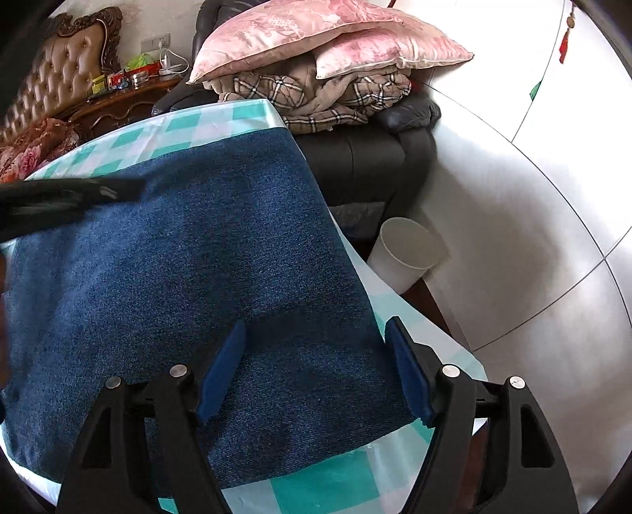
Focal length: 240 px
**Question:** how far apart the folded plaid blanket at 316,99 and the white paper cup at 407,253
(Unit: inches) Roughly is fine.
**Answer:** 25

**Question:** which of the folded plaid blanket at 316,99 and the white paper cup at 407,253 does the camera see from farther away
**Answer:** white paper cup

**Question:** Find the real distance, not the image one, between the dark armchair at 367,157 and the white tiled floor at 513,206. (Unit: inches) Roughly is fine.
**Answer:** 18

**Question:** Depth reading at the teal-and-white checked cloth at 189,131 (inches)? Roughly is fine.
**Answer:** 11

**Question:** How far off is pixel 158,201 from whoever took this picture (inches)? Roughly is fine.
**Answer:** 6

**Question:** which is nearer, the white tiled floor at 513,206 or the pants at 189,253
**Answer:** pants

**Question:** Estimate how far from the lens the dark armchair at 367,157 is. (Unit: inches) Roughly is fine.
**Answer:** 26

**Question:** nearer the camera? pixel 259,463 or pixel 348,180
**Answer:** pixel 259,463

